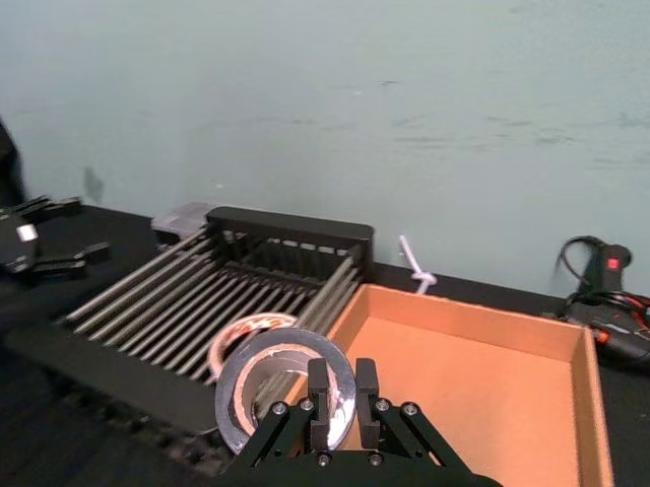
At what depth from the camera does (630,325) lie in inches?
12.82

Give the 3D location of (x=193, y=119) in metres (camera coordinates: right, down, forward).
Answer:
(-0.195, -0.190, 0.579)

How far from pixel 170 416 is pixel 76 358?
0.102 meters

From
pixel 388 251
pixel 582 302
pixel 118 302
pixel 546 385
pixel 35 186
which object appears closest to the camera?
pixel 546 385

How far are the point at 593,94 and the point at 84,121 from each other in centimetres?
76.2

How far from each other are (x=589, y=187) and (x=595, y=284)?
0.300 feet

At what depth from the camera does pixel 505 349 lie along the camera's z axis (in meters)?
0.363

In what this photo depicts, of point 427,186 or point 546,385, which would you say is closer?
point 546,385

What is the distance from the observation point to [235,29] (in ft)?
1.572

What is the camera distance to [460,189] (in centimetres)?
43.3

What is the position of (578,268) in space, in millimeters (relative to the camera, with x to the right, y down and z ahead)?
(261, 20, 413)

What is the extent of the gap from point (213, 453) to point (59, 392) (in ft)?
0.580

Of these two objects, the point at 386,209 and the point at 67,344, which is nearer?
the point at 67,344

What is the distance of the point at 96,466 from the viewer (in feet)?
0.981

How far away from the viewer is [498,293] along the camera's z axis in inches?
17.31

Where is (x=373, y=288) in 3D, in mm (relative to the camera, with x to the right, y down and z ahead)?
(46, 40, 404)

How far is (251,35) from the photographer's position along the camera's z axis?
472 mm

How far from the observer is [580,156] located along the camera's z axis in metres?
0.365

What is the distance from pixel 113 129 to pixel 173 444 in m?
0.574

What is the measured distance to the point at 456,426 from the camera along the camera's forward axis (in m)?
0.298

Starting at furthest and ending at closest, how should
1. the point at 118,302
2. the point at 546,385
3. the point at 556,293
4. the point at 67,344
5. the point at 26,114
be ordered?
the point at 26,114
the point at 556,293
the point at 118,302
the point at 546,385
the point at 67,344

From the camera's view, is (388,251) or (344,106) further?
(388,251)

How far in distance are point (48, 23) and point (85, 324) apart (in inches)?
22.28
